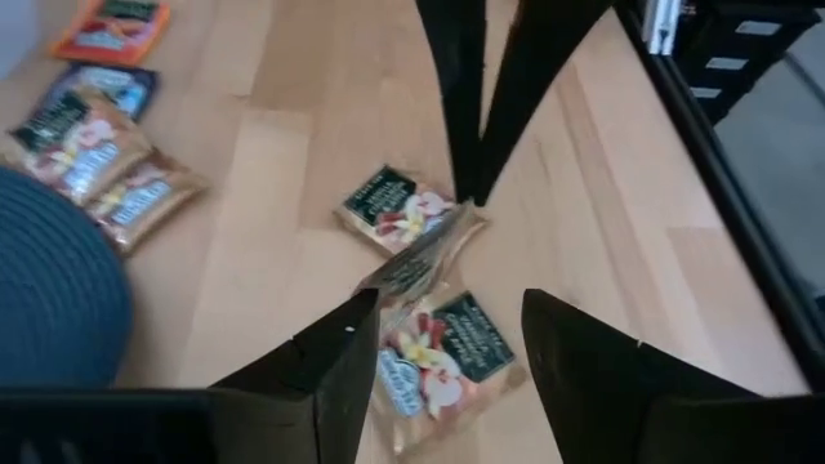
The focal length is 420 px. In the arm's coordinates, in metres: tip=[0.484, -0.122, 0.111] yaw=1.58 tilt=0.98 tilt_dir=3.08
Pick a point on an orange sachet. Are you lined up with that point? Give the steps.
Orange sachet: at (112, 32)
Spot straight below the gripper: (414, 411)
Error right in the image ≈ -0.234 m
Error up in the image ≈ 0.257 m
Image right, in the arm's axes = (cos(yaw), sin(yaw)) = (cos(1.58), sin(1.58)) = (-0.009, 1.000)
Image up, in the arm's axes = (-sin(yaw), cos(yaw)) = (-1.000, -0.009)
Move = error right × image right + error up × image up = -0.234 × (-0.009, 1.000) + 0.257 × (-1.000, -0.009) = (-0.255, -0.236) m
Goal = tip + move = (0.484, -0.122) + (-0.255, -0.236) = (0.229, -0.358) m
Length of the move = √((-0.255)² + (-0.236)²) = 0.347 m
Lined up (within 0.02 m)? 0.347 ≥ 0.02, so no
